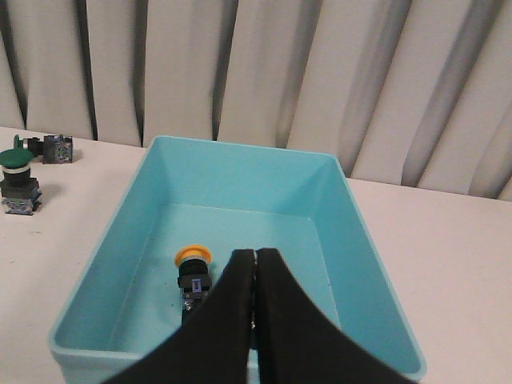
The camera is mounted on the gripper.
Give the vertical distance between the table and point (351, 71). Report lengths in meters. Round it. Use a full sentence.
Relative to the table, the height of point (351, 71) is 0.19 m.
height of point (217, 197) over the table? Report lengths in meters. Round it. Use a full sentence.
Point (217, 197) is 0.02 m above the table.
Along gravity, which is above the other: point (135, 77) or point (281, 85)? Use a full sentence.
Of point (135, 77) and point (281, 85), point (281, 85) is higher.
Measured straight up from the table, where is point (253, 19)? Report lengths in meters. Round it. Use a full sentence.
Relative to the table, the height of point (253, 19) is 0.24 m.
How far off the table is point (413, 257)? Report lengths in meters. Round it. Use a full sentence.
Measured up from the table, point (413, 257) is at 0.00 m.
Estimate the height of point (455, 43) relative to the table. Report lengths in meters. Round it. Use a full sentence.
Point (455, 43) is 0.24 m above the table.
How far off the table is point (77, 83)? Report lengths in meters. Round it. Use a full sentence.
Relative to the table, the height of point (77, 83) is 0.10 m.
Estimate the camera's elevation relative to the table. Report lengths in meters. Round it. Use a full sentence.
The lens's height over the table is 0.32 m.
